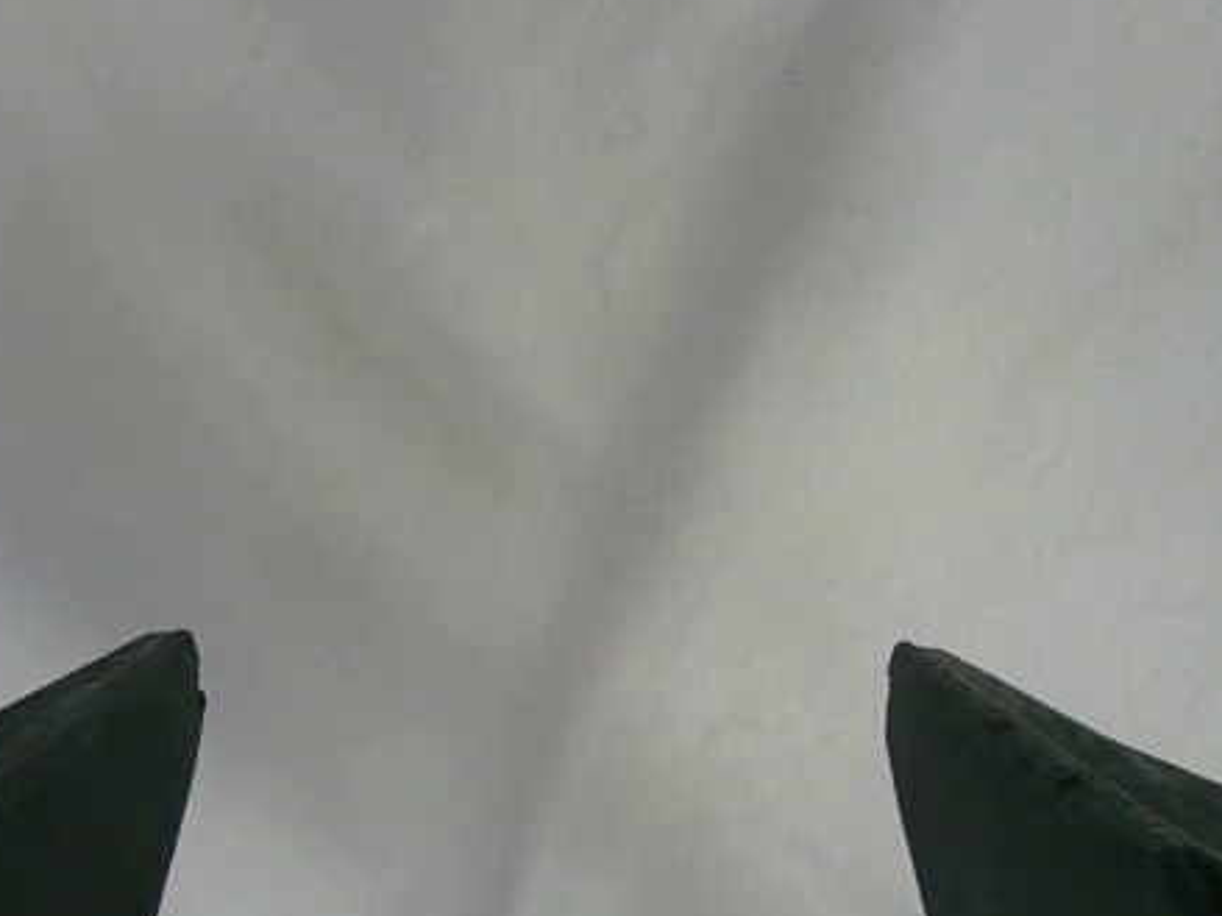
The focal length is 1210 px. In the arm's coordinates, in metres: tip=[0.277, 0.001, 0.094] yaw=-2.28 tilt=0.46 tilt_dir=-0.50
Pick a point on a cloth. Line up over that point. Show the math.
Cloth: pixel (572, 282)
Spot straight below the gripper: (589, 439)
Error right in the image ≈ -0.003 m
Error up in the image ≈ 0.029 m
Image right, in the arm's axes = (cos(yaw), sin(yaw)) = (cos(-2.28), sin(-2.28)) = (-0.651, -0.759)
Image up, in the arm's axes = (-sin(yaw), cos(yaw)) = (0.759, -0.651)
Move = error right × image right + error up × image up = -0.003 × (-0.651, -0.759) + 0.029 × (0.759, -0.651) = (0.024, -0.017) m
New position = tip + move = (0.277, 0.001) + (0.024, -0.017) = (0.301, -0.016) m
Length of the move = √(0.024² + (-0.017)²) = 0.029 m
Already lined up (within 0.02 m)? 0.029 ≥ 0.02, so no
